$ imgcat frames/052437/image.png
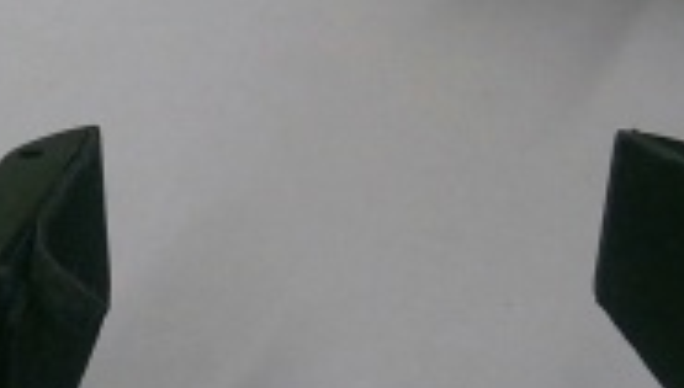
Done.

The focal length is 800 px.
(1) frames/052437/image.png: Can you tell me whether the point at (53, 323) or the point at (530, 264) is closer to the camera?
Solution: The point at (53, 323).
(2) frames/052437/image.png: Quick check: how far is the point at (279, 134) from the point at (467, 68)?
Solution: Roughly 7.8 centimetres.
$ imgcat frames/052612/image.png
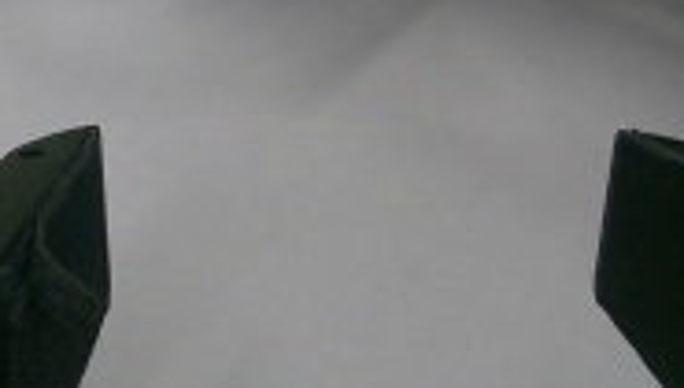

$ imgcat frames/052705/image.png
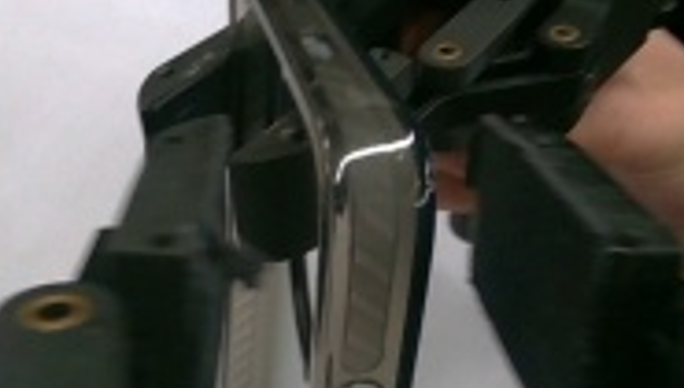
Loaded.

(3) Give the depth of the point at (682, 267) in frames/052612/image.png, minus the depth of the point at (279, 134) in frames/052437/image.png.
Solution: -13.2 centimetres.
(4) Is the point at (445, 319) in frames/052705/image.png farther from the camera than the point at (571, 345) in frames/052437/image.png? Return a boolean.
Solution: True
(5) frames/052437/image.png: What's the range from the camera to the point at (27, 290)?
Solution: Roughly 7.6 centimetres.
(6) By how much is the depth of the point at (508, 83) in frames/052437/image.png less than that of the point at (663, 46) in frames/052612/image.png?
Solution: 9.0 centimetres.
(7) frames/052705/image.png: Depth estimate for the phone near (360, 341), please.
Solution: Roughly 7.9 centimetres.
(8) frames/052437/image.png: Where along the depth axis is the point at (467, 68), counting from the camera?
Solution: Roughly 27.1 centimetres.
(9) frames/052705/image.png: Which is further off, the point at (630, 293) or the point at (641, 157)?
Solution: The point at (641, 157).
